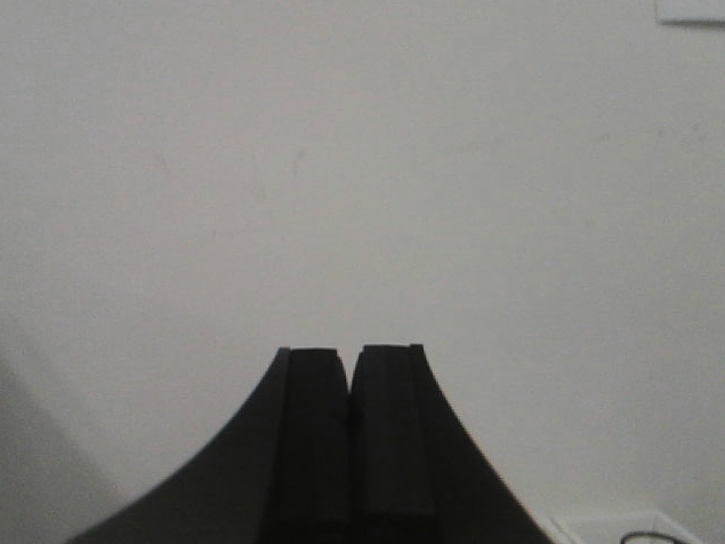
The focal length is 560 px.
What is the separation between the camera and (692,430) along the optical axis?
83.0cm

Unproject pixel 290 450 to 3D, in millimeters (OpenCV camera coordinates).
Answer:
(-11, 27, 85)

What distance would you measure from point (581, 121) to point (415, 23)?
0.27 meters

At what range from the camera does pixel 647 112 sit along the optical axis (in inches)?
31.65

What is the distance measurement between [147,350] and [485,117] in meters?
0.54

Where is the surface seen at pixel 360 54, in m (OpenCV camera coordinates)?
(-0.003, -0.290, 0.736)

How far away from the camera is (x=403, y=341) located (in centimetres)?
74.3

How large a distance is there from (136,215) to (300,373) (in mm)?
660

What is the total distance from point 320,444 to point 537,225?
29.31 inches

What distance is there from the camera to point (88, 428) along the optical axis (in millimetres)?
705

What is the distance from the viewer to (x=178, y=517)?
66 millimetres

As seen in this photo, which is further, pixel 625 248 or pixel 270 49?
pixel 625 248

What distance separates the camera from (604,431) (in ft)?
2.65

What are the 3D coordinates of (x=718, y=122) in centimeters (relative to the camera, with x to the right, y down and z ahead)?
(51.5, -21.6, 82.0)

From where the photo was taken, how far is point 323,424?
93 mm

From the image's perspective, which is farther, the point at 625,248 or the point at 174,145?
the point at 625,248

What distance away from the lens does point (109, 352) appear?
704 mm

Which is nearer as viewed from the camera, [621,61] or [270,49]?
[270,49]

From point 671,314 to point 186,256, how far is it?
2.222 ft

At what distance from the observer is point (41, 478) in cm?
69.9

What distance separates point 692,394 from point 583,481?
0.660 ft
